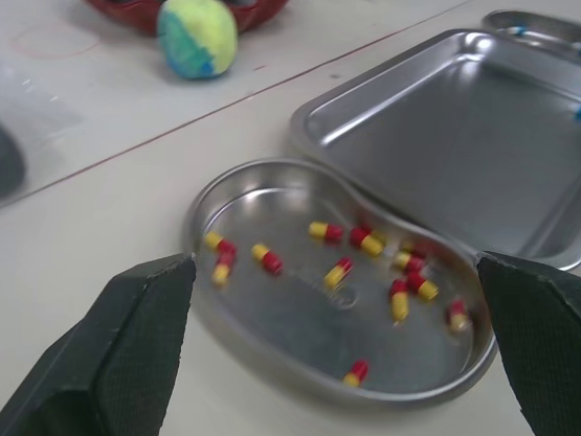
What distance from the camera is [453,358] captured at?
0.195 m

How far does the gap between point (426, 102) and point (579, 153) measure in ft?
0.433

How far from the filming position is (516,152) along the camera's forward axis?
32.7 centimetres

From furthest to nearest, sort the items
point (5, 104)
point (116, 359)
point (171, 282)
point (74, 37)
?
point (74, 37)
point (5, 104)
point (171, 282)
point (116, 359)

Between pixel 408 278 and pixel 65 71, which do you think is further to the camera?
pixel 65 71

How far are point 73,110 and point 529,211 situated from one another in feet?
1.165

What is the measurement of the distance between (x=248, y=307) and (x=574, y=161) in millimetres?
284

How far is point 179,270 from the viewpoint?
9.0 cm

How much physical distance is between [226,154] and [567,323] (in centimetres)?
26.3

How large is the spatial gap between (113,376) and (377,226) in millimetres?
202

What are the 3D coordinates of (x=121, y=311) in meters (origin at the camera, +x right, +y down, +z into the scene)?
(-0.028, 0.015, 0.068)

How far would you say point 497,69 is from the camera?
1.413ft

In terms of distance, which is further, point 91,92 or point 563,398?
point 91,92

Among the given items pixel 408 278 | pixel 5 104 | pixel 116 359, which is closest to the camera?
pixel 116 359

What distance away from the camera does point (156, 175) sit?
28.5 centimetres

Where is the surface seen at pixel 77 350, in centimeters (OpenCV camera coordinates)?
(-3.2, 2.0, 6.1)

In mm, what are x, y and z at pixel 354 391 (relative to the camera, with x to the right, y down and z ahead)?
(26, 71, 165)

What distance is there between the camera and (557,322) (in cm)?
6.8

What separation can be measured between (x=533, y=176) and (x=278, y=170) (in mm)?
194

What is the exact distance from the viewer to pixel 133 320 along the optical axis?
0.220 ft

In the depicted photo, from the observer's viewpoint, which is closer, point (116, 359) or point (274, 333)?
point (116, 359)

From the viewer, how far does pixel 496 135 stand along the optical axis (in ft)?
1.128

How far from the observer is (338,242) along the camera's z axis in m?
0.250
